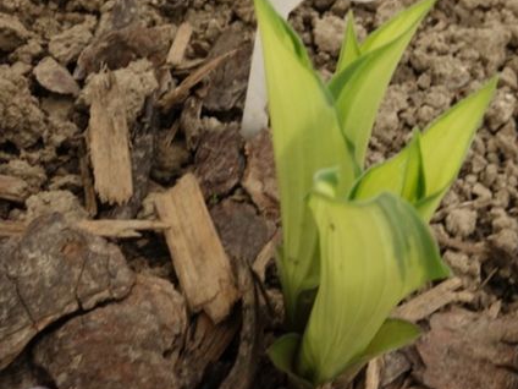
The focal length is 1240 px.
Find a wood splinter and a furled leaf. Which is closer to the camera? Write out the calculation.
Wood splinter: pixel (197, 250), depth ≈ 40.1 cm
Furled leaf: pixel (298, 144), depth ≈ 33.6 cm
Compare the depths: 33.6 < 40.1
Closer to the camera: furled leaf
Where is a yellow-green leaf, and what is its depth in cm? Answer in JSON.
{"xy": [361, 274], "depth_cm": 31.4}
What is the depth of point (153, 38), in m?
0.463
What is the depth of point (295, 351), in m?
0.372
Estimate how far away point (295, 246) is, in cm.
35.6
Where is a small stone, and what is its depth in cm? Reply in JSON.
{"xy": [55, 77], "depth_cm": 44.8}
